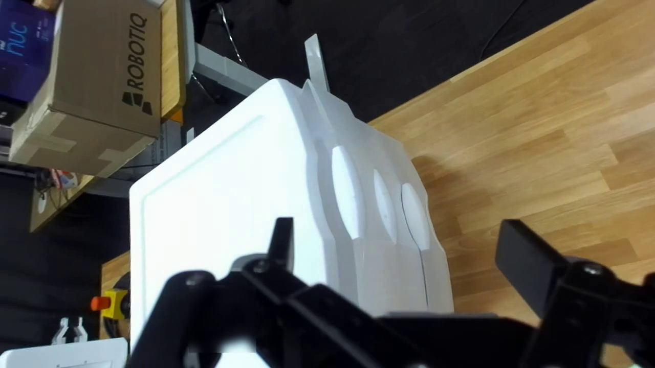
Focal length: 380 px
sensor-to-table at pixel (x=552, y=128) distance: 0.491 metres
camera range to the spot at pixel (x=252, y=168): 0.389 metres
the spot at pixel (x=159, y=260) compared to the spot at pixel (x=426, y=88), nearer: The spot at pixel (x=159, y=260)
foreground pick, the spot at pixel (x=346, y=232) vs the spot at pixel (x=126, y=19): The spot at pixel (x=346, y=232)
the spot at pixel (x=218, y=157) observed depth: 0.428 metres
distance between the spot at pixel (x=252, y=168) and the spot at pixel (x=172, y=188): 0.156 metres
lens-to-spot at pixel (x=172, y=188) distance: 0.484 metres
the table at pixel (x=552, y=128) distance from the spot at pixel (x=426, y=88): 1.030 metres
